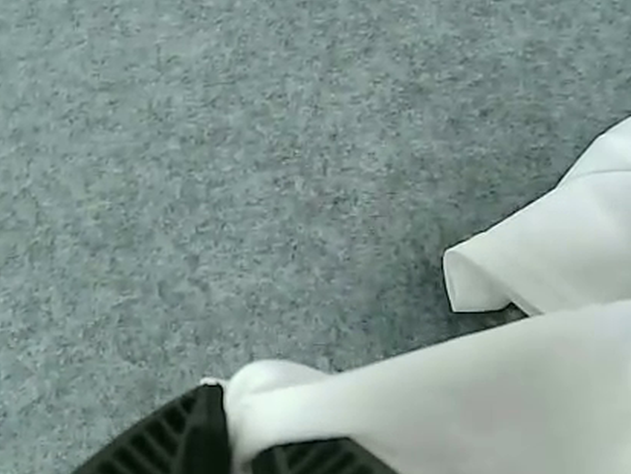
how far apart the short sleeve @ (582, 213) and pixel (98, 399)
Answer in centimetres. ~21.6 cm
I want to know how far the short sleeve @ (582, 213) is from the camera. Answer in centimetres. ~27.2 cm
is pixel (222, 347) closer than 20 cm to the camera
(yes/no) no
